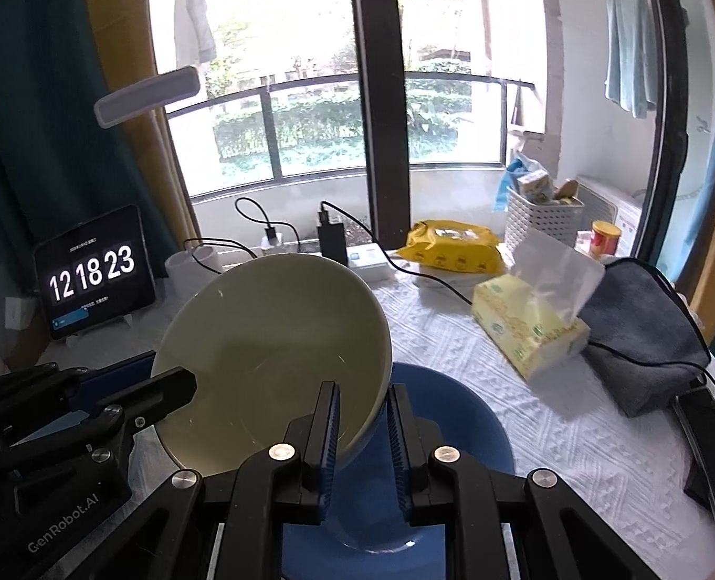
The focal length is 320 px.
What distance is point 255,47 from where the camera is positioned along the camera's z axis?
141.1cm

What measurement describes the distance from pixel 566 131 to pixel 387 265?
210.0 centimetres

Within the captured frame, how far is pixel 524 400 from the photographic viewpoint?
10.78 inches

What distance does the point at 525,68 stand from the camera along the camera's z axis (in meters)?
1.583

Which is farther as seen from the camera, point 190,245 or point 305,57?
point 305,57

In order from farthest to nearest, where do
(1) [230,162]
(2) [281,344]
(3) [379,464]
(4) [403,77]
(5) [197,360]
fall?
(1) [230,162], (4) [403,77], (3) [379,464], (2) [281,344], (5) [197,360]

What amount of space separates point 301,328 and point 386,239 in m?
0.470

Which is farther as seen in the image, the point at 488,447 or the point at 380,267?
the point at 380,267

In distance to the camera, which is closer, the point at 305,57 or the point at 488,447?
the point at 488,447

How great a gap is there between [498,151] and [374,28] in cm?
191.5

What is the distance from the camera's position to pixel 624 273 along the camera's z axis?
325 mm

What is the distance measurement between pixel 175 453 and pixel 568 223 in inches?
20.08

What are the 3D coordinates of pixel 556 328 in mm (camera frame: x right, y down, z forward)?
(198, 36, 276)

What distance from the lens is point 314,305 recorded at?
0.168 meters

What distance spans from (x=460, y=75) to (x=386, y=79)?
1.682m

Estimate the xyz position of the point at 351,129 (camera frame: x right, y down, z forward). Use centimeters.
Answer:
(-3.5, -97.1, 177.9)

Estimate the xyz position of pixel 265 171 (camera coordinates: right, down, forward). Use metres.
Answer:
(-0.574, -0.751, 1.881)

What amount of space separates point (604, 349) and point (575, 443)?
12.2 cm

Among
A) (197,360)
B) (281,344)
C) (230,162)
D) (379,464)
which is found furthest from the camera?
(230,162)

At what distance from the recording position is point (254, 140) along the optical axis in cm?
176.0

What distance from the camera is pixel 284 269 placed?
166 mm

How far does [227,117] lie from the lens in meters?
1.646

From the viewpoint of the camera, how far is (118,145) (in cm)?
34.9
